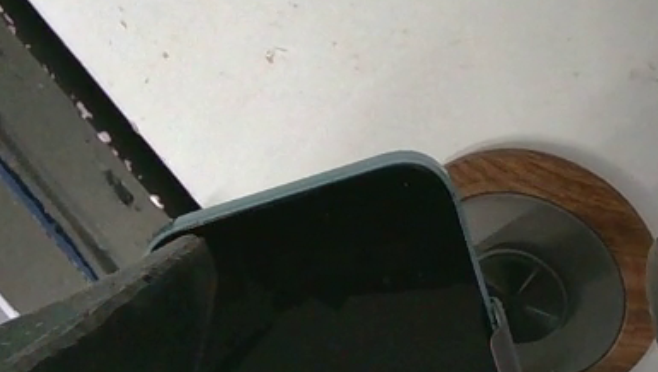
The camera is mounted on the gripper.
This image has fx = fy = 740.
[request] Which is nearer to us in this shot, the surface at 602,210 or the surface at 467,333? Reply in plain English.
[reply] From the camera's viewpoint, the closer of the surface at 602,210 and the surface at 467,333 is the surface at 467,333.
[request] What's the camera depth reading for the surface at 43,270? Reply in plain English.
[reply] The distance between the camera and the surface at 43,270 comes out to 35.6 cm.
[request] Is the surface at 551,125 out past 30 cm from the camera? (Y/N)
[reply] N
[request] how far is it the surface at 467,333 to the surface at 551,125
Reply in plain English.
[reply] A string stretched from the surface at 467,333 to the surface at 551,125 would measure 8.6 cm.
